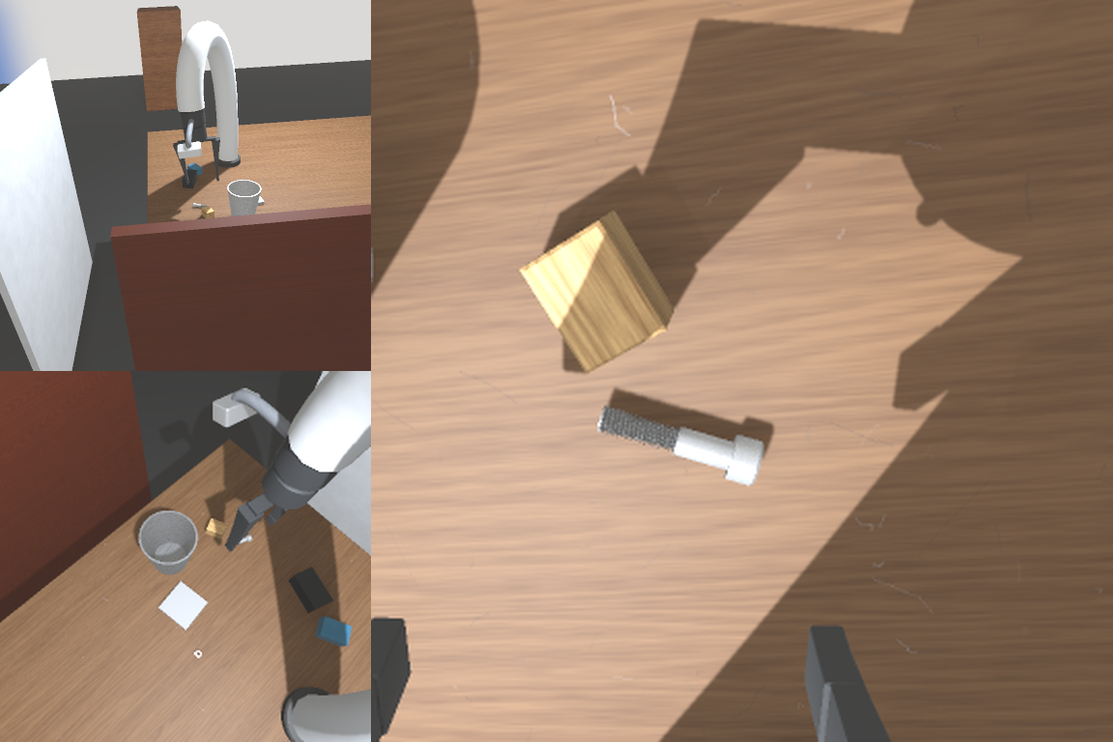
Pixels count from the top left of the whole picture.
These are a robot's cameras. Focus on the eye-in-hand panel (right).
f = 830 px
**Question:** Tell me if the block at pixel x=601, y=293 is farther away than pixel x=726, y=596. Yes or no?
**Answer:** No

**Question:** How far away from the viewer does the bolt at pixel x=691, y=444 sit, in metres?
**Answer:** 0.220 metres

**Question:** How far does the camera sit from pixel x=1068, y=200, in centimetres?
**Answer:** 20.9 centimetres

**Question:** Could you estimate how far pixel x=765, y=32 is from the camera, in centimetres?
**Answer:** 19.8 centimetres

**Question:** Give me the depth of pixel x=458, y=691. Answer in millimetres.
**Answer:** 260 millimetres

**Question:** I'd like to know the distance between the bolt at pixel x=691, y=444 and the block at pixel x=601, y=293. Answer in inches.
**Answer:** 2.0 inches

